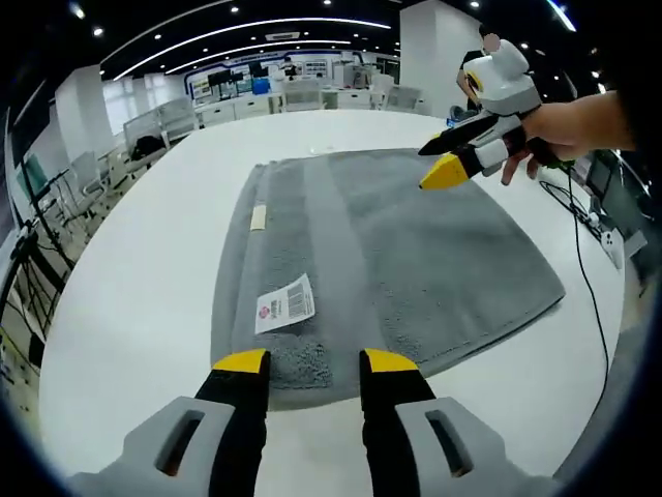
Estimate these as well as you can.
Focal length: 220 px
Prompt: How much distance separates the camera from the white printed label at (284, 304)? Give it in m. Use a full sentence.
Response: From where the picture was taken, the white printed label at (284, 304) is about 0.155 m away.

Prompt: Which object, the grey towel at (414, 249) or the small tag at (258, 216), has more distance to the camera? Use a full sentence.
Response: For the grey towel at (414, 249) versus the small tag at (258, 216), the deeper object is the small tag.

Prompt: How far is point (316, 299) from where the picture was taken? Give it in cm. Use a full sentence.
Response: Point (316, 299) appears at a camera distance of 16.4 cm.

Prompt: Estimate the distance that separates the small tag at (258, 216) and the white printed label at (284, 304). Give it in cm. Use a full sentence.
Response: distance from the small tag at (258, 216) to the white printed label at (284, 304) is roughly 12.5 cm

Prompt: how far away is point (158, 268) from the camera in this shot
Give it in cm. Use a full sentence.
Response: Seen from the camera, point (158, 268) lies at a depth of 18.5 cm.

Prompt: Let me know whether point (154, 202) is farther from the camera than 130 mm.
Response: Yes.

